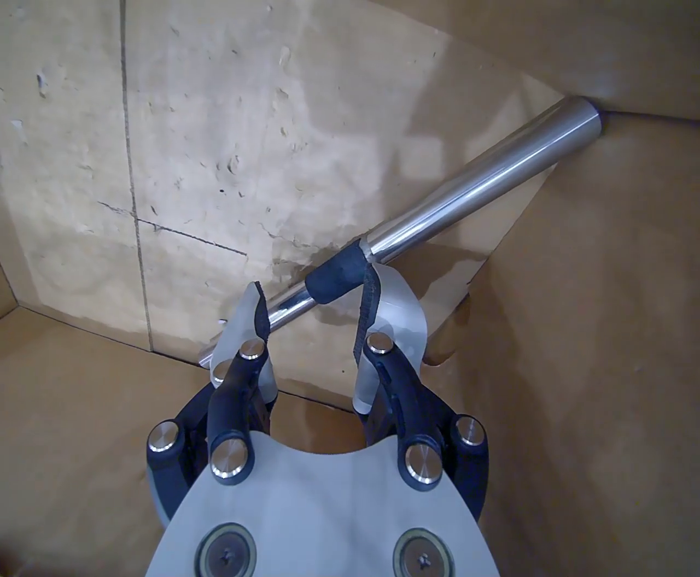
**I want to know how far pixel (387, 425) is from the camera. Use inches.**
Pixel (387, 425) sits about 3.0 inches away.

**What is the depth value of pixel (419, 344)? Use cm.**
9.5 centimeters, roughly.

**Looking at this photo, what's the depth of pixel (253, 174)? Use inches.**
Roughly 5.9 inches.

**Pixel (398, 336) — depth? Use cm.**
It's about 9.6 centimeters away.

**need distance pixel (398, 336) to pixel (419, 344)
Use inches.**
Somewhere around 0.3 inches.

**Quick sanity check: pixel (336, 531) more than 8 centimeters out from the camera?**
No

